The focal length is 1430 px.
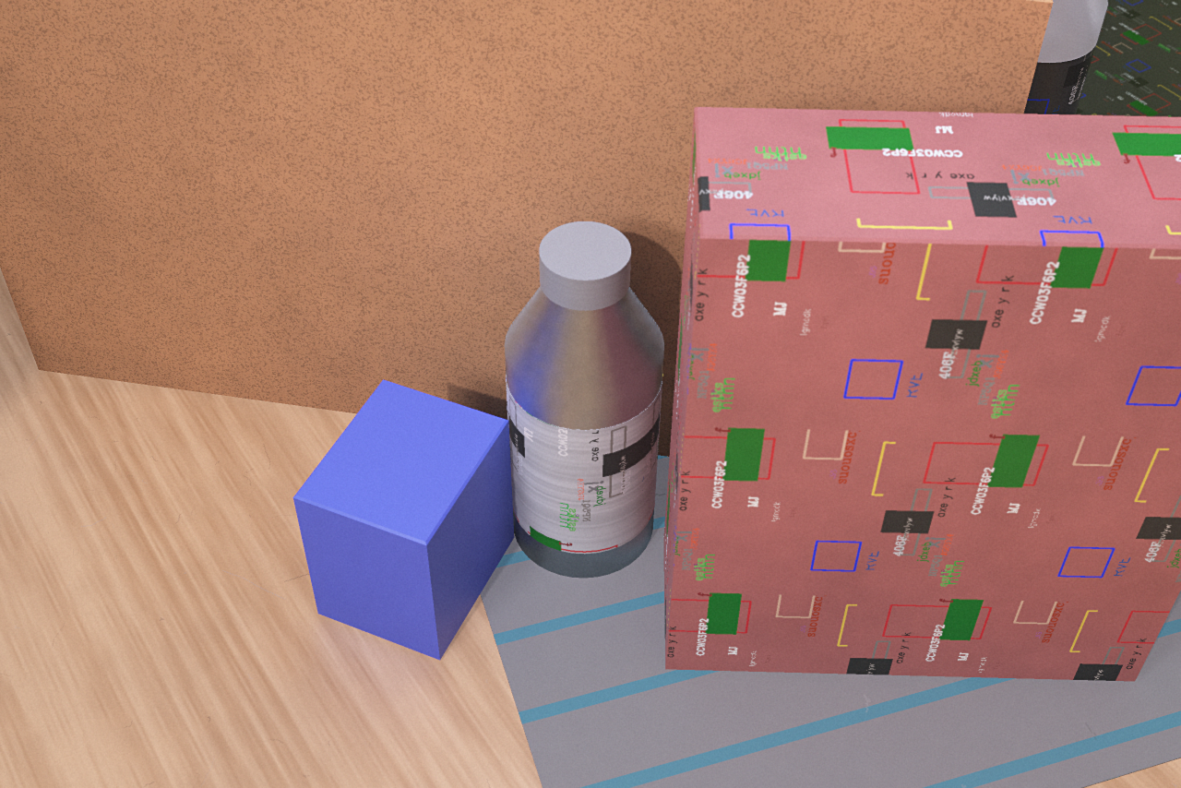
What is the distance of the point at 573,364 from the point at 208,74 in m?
0.163

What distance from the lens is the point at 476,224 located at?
51.9cm

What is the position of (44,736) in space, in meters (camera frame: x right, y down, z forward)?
(-0.189, 0.119, 0.495)

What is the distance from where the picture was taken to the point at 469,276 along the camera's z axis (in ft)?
1.764

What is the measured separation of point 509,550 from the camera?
554 millimetres

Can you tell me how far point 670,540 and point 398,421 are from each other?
105mm

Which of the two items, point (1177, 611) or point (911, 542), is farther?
point (1177, 611)

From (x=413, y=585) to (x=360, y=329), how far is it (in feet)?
0.407

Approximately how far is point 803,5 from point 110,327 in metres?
0.321

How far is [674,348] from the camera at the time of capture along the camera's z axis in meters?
0.545

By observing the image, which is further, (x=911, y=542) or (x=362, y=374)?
(x=362, y=374)

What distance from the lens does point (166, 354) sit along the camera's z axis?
0.599 meters

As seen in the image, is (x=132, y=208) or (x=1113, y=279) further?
(x=132, y=208)

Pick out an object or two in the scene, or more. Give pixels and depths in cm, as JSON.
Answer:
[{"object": "bottle", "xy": [584, 407], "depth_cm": 47.8}]

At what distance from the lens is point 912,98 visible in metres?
0.450

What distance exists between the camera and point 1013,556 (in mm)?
464

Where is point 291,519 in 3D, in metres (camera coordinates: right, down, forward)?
(-0.118, 0.050, 0.564)

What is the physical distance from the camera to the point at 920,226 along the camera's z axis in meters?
0.376
